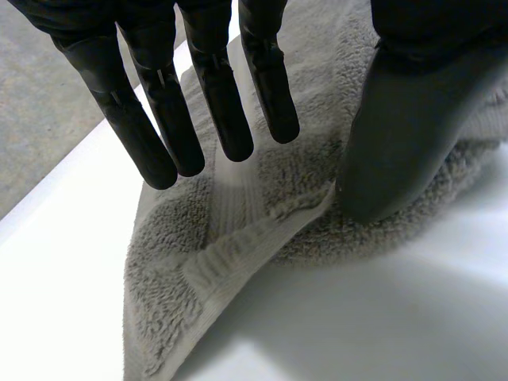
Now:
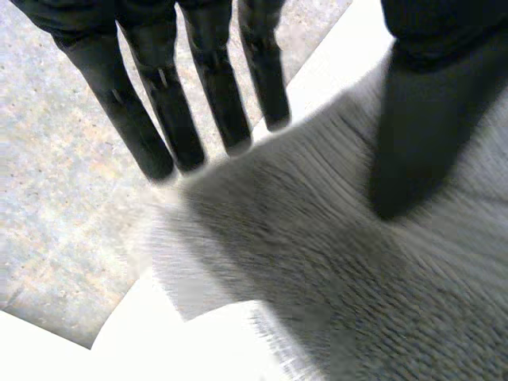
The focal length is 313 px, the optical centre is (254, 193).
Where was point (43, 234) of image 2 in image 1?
out of view
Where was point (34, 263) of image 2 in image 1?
out of view
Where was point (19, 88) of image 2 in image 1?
out of view
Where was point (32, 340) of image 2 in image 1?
out of view
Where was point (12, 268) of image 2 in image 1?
out of view
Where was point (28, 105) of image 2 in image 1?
out of view
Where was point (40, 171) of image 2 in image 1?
out of view
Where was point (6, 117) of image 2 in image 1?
out of view
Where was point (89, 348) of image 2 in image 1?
out of view
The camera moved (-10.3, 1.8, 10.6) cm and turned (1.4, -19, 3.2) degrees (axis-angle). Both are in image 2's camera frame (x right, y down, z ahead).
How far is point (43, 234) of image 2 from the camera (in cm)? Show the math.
In image 1: out of view, so can't triangulate
Depth by eye ≈ 47.4 cm
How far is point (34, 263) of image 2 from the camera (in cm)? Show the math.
In image 1: out of view, so can't triangulate
Depth by eye ≈ 47.5 cm
